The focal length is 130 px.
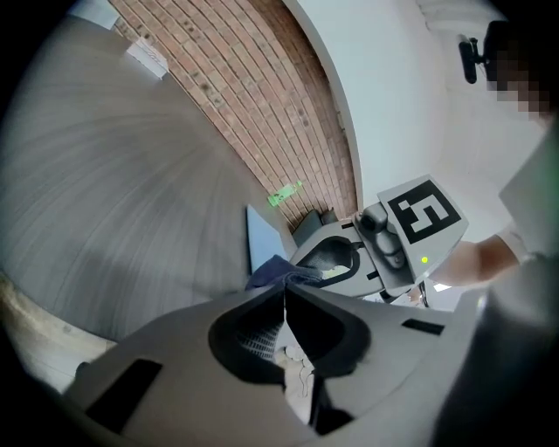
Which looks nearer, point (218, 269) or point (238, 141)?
point (218, 269)

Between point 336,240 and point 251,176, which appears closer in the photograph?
point 336,240

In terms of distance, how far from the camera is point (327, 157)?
2.783 ft

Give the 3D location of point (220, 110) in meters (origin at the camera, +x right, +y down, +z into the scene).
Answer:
(-0.295, -0.544, 0.505)

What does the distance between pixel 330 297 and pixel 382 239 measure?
95 mm

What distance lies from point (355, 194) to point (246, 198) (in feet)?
3.829

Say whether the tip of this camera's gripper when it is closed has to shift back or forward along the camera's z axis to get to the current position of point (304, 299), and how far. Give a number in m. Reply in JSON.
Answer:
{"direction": "back", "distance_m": 0.030}

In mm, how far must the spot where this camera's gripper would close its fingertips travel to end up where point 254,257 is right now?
127

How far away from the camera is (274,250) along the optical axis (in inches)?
12.91

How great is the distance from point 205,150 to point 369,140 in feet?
3.073

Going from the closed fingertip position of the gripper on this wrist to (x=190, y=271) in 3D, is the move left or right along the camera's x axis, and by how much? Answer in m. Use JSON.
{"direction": "left", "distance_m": 0.093}

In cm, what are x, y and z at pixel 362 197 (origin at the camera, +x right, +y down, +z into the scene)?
(72.9, -20.6, 106.4)

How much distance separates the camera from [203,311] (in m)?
0.054

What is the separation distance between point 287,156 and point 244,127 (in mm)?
307

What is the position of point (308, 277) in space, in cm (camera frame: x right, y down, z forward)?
(3.2, 6.4, 14.2)

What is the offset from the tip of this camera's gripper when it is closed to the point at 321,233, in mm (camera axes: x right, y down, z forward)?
(49, -36, 67)

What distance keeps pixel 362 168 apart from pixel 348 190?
0.305 meters

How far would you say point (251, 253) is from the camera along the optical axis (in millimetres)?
222

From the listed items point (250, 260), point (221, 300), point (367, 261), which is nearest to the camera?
point (221, 300)

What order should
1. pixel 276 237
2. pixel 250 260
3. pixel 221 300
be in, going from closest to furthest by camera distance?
pixel 221 300 < pixel 250 260 < pixel 276 237

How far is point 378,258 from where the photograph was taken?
4.73 inches

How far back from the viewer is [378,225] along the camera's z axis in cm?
11.9

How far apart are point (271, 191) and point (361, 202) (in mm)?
850

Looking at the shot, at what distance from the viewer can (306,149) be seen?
2.542 ft

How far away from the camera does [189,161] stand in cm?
20.0

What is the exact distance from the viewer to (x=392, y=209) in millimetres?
113

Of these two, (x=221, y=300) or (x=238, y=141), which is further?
(x=238, y=141)
